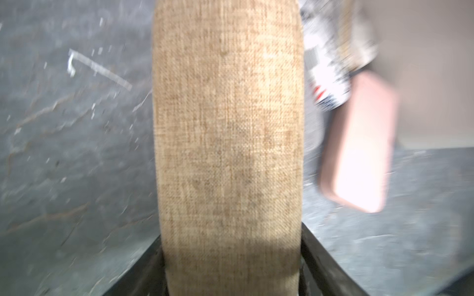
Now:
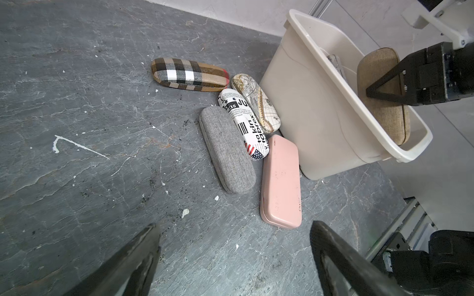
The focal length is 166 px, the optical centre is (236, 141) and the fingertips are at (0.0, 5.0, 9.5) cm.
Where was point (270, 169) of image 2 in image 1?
[347, 124]
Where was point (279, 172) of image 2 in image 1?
[360, 130]
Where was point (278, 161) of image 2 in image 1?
[361, 114]
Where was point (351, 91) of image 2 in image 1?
out of view
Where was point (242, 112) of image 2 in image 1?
[316, 29]
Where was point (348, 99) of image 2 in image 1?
out of view
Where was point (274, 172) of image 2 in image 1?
[351, 129]
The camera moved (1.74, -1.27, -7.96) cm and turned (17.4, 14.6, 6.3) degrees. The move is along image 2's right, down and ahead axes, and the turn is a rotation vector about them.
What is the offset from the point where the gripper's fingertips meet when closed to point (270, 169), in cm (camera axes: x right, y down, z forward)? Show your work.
Same point in image 1: (347, 124)
Lens distortion: small
With the camera's turn undone = (347, 124) rotated by (-17.4, -14.6, -6.3) degrees = (294, 165)
Shift in x = 294 - 270 = 24 px
Pixels from centre = 294 - 236 = 58 px
Depth = (focal length * move right - pixels from centre * move ahead) / shift = (166 * 1.74 - 58 * (-7.96)) / 24 = (288.84 - (-461.68)) / 24 = 750.52 / 24 = 31.3 cm
Right of the camera ≈ 6.5 cm
Down from the camera ≈ 4.9 cm
Offset = (right, down, depth) - fingertips = (6.5, 4.9, 31.3) - (0.0, 5.0, 9.5) = (6.5, -0.1, 21.8) cm
Is that point where the fingertips would close? no
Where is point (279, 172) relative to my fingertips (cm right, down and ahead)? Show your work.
Same point in image 1: (360, 130)
Lens distortion: small
With the camera's turn undone = (360, 130) rotated by (-17.4, -14.6, -6.3) degrees = (306, 169)
Shift in x = 306 - 279 = 27 px
Pixels from centre = 306 - 236 = 70 px
Depth = (focal length * move right - pixels from centre * move ahead) / shift = (166 * 1.74 - 70 * (-7.96)) / 27 = (288.84 - (-557.2)) / 27 = 846.04 / 27 = 31.3 cm
Right of the camera ≈ 8.1 cm
Down from the camera ≈ 5.4 cm
Offset = (right, down, depth) - fingertips = (8.1, 5.4, 31.3) - (0.0, 5.0, 9.5) = (8.1, 0.4, 21.8) cm
Is that point where the fingertips would close? no
